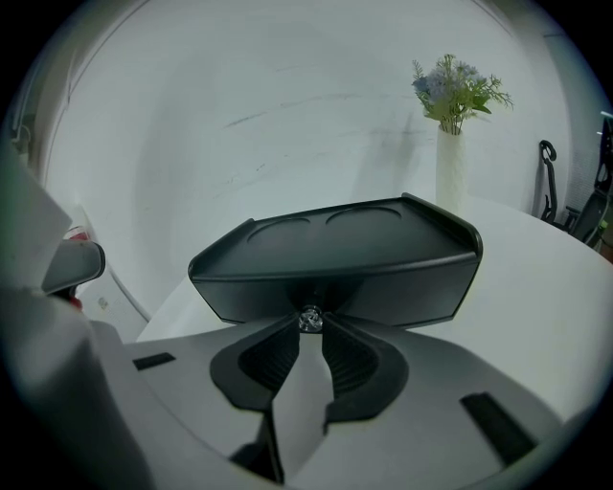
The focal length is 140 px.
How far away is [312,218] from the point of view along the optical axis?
16.6cm

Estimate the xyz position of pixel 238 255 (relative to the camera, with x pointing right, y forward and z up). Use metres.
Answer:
(-0.070, 0.136, -0.011)

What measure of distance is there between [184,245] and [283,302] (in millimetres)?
465

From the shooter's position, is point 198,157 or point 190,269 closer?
point 190,269

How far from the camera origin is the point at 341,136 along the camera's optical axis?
290 millimetres

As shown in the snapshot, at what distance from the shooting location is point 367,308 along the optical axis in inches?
4.17

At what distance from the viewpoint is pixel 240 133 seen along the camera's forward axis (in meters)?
0.273

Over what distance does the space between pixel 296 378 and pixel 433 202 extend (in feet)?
1.797

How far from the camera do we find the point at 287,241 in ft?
0.448

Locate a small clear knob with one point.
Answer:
[308,319]

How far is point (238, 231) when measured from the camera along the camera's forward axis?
0.560 ft

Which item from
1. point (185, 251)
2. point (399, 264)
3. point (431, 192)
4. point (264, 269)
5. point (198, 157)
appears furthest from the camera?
point (185, 251)

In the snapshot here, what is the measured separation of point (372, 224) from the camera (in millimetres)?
131

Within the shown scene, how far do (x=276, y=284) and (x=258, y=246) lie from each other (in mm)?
51

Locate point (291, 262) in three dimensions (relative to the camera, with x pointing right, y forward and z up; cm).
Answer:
(-1.3, 11.3, -1.5)

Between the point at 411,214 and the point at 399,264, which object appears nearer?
the point at 399,264

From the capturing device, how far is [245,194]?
0.337m

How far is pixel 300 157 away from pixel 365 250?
0.295 m
